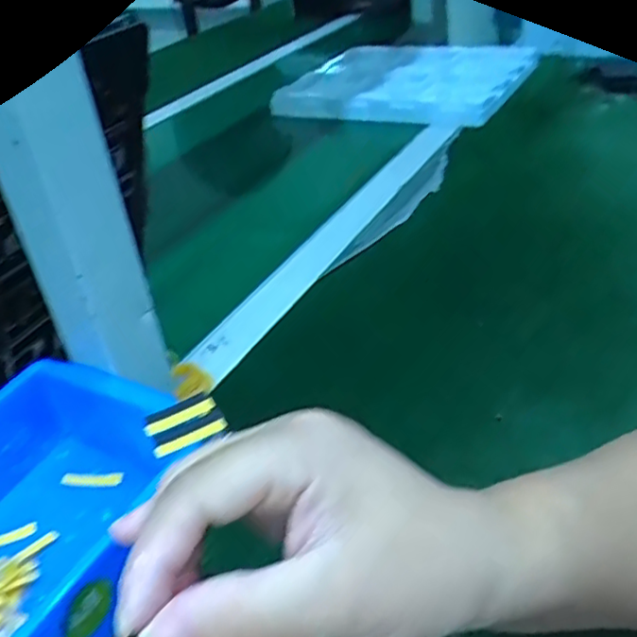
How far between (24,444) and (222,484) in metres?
0.26

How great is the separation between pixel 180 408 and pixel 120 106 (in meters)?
0.22

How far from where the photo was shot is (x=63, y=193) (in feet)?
1.04

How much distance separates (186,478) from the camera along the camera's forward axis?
180 millimetres

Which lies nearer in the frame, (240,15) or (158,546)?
(158,546)

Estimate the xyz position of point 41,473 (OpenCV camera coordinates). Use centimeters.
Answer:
(-16.9, 9.5, 39.5)

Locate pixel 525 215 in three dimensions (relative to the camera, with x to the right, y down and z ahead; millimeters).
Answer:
(273, -137, 855)

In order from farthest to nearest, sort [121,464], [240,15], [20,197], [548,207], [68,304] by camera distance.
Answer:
[240,15] > [548,207] > [121,464] > [68,304] > [20,197]

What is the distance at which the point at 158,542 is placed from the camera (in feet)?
0.57

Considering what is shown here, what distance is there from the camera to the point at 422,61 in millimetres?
1012

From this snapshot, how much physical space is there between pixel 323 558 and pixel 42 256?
0.24 meters

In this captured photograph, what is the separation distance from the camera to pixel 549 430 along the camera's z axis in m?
0.39

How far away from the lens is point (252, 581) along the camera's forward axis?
0.18 meters

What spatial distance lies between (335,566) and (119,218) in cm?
23.9

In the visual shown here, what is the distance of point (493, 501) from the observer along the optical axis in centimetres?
21.6

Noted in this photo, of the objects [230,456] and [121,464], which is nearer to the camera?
[230,456]

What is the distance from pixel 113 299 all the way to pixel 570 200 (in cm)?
57.9

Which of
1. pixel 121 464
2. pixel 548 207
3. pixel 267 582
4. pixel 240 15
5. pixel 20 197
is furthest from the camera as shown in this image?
pixel 240 15

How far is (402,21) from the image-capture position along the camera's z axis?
5.334 ft

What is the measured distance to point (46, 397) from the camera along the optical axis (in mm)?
397

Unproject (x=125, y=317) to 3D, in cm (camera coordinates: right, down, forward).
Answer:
(-11.1, -0.1, 37.0)

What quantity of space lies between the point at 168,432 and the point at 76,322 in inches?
3.46

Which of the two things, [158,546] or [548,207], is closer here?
[158,546]
